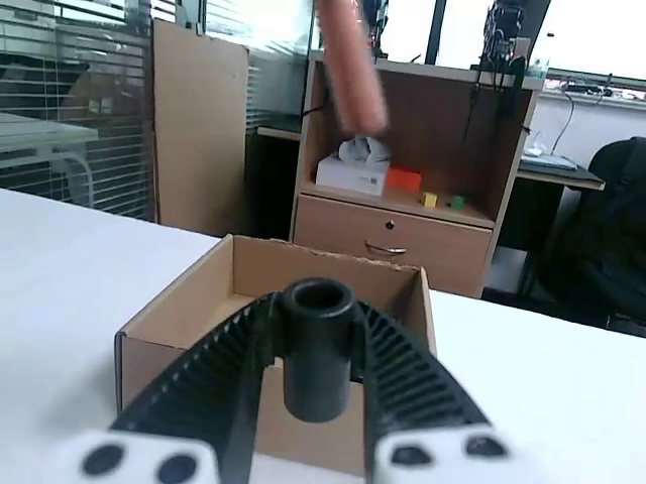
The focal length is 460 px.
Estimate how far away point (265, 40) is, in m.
1.398
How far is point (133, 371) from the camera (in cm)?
20.9
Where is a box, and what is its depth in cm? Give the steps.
Location: (361, 176)
Edges: (318, 167), (385, 179)
Apparent span = √((385 - 318)² + (179 - 167)²) = 68 px
Real span ≈ 16.2 cm
Depth = focal length · real span / apparent span = 460 · 16.2 / 68 = 109.6 cm
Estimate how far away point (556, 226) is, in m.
1.439
